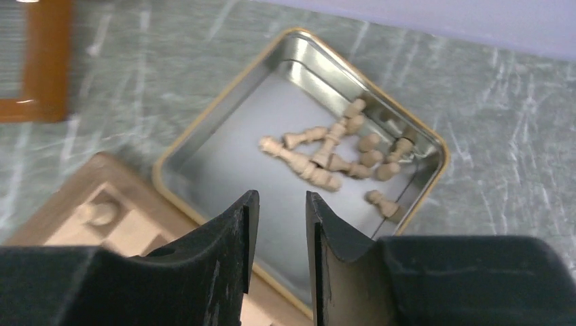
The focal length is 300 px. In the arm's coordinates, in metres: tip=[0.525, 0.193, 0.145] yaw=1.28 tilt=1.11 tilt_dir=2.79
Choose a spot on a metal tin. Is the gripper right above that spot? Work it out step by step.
Metal tin: at (291, 93)
Going straight down, the gripper lands at: (271, 214)
Offset right in the picture ≈ 0.018 m
Offset up in the picture ≈ 0.122 m
Picture right, in the arm's axes = (cos(yaw), sin(yaw)) = (cos(1.28), sin(1.28)) = (0.287, 0.958)
Picture up, in the arm's axes = (-sin(yaw), cos(yaw)) = (-0.958, 0.287)
Move = offset right * picture right + offset up * picture up = 0.018 * (0.287, 0.958) + 0.122 * (-0.958, 0.287) = (-0.112, 0.052) m
Target = tip + move = (0.525, 0.193) + (-0.112, 0.052) = (0.413, 0.245) m
Distance to move = sqrt((-0.112)^2 + 0.052^2) = 0.123 m
Lined up (within 0.02 m)? 0.123 >= 0.02, so no
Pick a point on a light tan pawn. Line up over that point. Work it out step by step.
Light tan pawn: at (373, 156)
Going straight down, the gripper lands at: (271, 214)
Offset right in the picture ≈ 0.096 m
Offset up in the picture ≈ 0.055 m
Picture right, in the arm's axes = (cos(yaw), sin(yaw)) = (cos(1.28), sin(1.28)) = (0.287, 0.958)
Picture up, in the arm's axes = (-sin(yaw), cos(yaw)) = (-0.958, 0.287)
Move = offset right * picture right + offset up * picture up = 0.096 * (0.287, 0.958) + 0.055 * (-0.958, 0.287) = (-0.025, 0.108) m
Target = tip + move = (0.525, 0.193) + (-0.025, 0.108) = (0.500, 0.301) m
Distance to move = sqrt((-0.025)^2 + 0.108^2) = 0.111 m
Lined up before moving (within 0.02 m)? 0.111 >= 0.02, so no
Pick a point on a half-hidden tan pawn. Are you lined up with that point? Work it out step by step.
Half-hidden tan pawn: at (312, 134)
Going straight down, the gripper lands at: (271, 214)
Offset right in the picture ≈ 0.038 m
Offset up in the picture ≈ 0.075 m
Picture right, in the arm's axes = (cos(yaw), sin(yaw)) = (cos(1.28), sin(1.28)) = (0.287, 0.958)
Picture up, in the arm's axes = (-sin(yaw), cos(yaw)) = (-0.958, 0.287)
Move = offset right * picture right + offset up * picture up = 0.038 * (0.287, 0.958) + 0.075 * (-0.958, 0.287) = (-0.061, 0.058) m
Target = tip + move = (0.525, 0.193) + (-0.061, 0.058) = (0.464, 0.251) m
Distance to move = sqrt((-0.061)^2 + 0.058^2) = 0.084 m
Lined up (within 0.02 m)? 0.084 >= 0.02, so no
